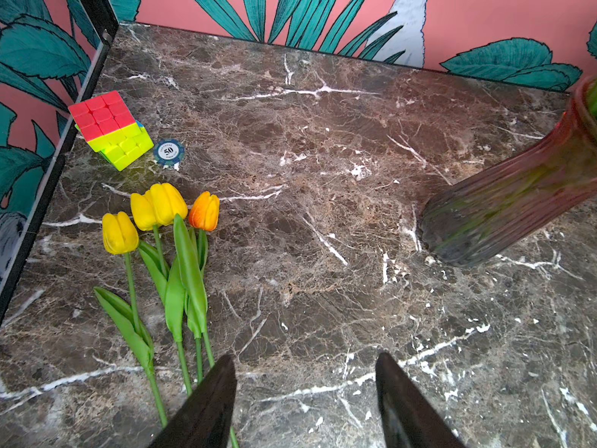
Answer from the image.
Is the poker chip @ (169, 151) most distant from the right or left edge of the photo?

right

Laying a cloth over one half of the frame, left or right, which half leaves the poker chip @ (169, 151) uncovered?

right

